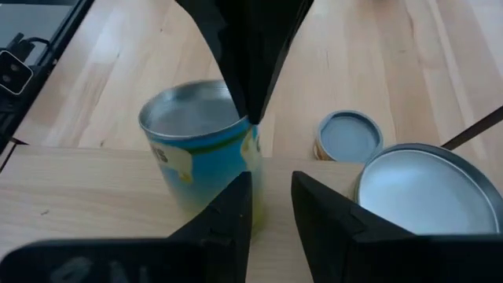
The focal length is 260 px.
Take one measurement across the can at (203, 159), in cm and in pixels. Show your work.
Real span ~ 5.8 cm
Opposite edges: (164, 177), (258, 135)
Span in pixels = sqrt((258 - 164)**2 + (177 - 135)**2) = 103 px
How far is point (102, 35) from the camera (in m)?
0.398
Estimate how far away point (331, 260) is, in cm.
6.9
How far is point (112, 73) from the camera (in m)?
0.359
